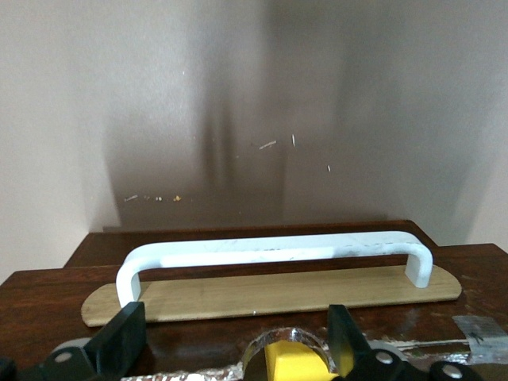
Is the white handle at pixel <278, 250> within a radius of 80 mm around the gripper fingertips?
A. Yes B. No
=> A
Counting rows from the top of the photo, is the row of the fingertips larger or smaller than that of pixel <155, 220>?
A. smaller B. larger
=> B
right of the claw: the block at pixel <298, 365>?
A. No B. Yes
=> B
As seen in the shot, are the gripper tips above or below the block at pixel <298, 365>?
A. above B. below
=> A
